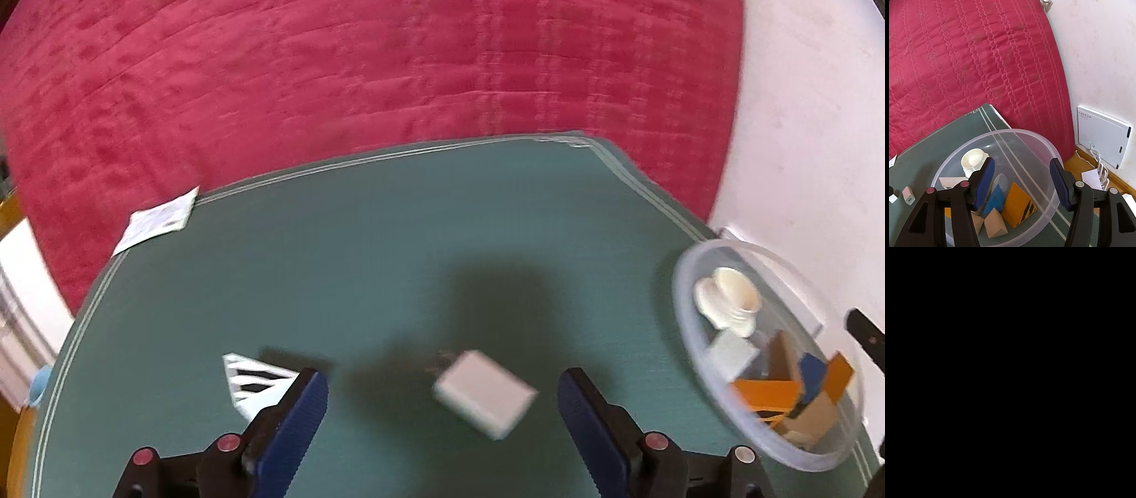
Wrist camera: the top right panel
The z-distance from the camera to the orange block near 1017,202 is 0.117 m.
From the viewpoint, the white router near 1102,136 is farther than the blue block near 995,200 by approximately 0.469 m.
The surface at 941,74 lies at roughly 0.472 m from the camera.
